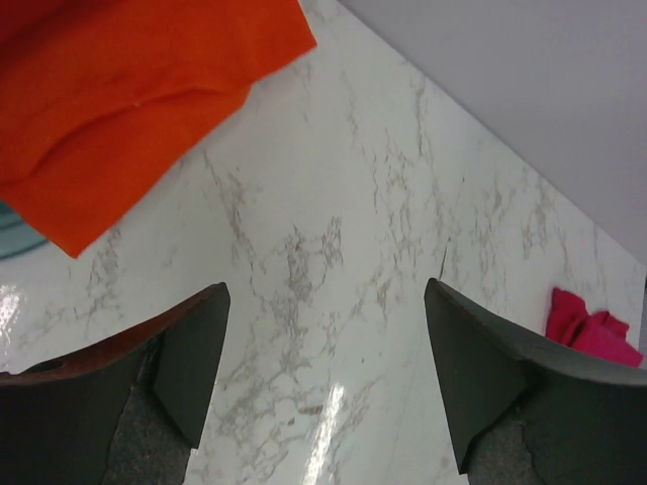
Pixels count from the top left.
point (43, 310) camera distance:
0.272 metres
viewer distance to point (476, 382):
0.098 metres
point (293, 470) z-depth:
0.356 metres
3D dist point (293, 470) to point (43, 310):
0.245 metres
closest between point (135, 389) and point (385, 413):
point (135, 389)
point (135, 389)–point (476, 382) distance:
0.078 metres
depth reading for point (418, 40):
0.442 metres
